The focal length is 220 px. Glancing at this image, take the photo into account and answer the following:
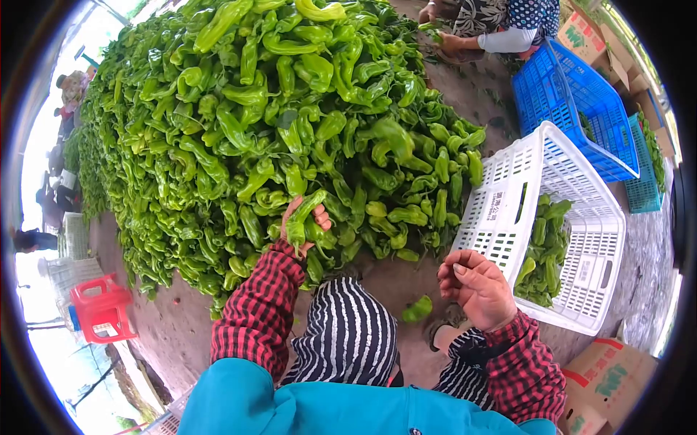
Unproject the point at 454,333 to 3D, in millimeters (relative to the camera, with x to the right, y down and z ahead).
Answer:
(274, 295, 474)

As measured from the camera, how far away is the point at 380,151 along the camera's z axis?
23.61 inches

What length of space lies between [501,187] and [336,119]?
45.1 centimetres

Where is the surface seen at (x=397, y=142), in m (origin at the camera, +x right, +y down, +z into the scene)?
(0.116, -0.180, 0.494)

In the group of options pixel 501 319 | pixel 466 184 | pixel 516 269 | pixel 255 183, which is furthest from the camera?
pixel 466 184

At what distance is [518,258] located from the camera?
30.9 cm

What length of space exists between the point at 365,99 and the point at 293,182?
0.271 metres

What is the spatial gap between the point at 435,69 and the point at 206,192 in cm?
89.3

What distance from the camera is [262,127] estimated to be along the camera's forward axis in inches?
18.63

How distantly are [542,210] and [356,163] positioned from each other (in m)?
0.645

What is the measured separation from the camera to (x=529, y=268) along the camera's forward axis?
0.447 meters

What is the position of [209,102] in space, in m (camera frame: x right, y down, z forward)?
(-0.315, -0.264, 0.380)

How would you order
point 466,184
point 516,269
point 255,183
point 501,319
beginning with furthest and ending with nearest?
point 466,184
point 255,183
point 516,269
point 501,319

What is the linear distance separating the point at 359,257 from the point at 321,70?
50.3 cm

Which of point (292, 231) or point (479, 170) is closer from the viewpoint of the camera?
point (292, 231)

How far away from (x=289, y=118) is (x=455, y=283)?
45.1 cm

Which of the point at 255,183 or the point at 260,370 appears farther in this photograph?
the point at 255,183

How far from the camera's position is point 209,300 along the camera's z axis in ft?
2.407

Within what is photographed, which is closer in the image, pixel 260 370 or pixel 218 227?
pixel 260 370

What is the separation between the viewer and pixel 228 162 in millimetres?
616

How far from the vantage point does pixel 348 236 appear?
648 mm

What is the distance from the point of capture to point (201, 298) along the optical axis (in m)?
0.742

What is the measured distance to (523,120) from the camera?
0.590 meters
